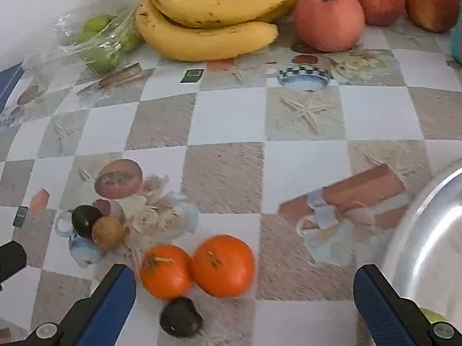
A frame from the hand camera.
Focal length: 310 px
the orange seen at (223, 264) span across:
3.7 cm
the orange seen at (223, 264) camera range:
17.3 cm
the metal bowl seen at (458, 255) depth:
17.0 cm
